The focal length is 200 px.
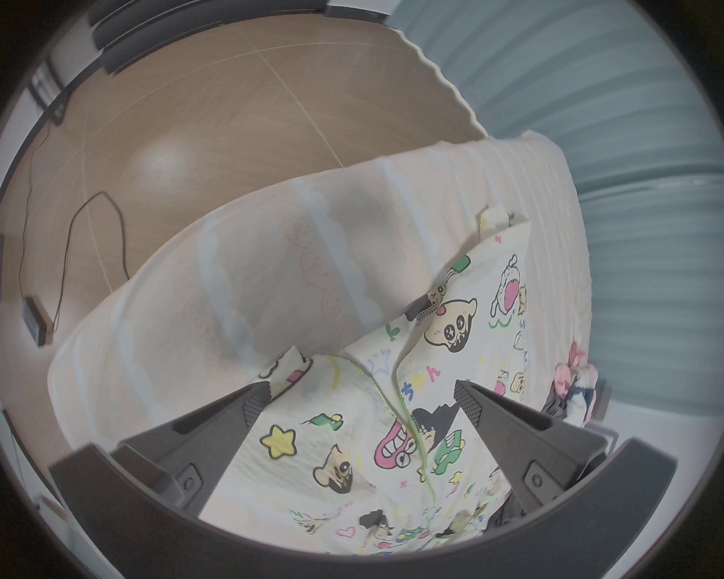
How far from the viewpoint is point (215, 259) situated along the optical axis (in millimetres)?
98

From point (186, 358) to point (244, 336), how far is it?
40 mm

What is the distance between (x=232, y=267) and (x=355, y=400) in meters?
0.111

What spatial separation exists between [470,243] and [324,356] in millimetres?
172

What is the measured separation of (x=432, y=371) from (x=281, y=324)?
4.22 inches

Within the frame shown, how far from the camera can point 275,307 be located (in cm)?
11.0

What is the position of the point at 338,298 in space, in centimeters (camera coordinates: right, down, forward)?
(-1.5, 0.6, 12.5)

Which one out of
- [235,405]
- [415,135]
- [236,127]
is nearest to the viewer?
[235,405]

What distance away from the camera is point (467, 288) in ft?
0.479

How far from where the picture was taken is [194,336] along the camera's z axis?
90 millimetres

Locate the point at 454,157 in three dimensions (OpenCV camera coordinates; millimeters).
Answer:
(108, -154, 187)

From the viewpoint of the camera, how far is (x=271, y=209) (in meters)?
0.116

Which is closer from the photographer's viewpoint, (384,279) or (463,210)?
(384,279)

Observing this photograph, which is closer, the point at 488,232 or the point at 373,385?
the point at 373,385

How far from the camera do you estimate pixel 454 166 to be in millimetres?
180

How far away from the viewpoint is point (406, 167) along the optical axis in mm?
158

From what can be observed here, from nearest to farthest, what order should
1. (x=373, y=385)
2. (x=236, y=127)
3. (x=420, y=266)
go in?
(x=373, y=385)
(x=420, y=266)
(x=236, y=127)

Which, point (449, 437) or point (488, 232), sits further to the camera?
point (488, 232)

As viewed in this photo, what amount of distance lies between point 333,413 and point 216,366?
0.076 metres

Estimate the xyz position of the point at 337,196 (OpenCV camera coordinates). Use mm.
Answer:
(-17, -66, 131)

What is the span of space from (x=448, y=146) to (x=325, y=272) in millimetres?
226

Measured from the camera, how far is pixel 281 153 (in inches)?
19.38

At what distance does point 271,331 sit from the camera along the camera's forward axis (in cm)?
10.8
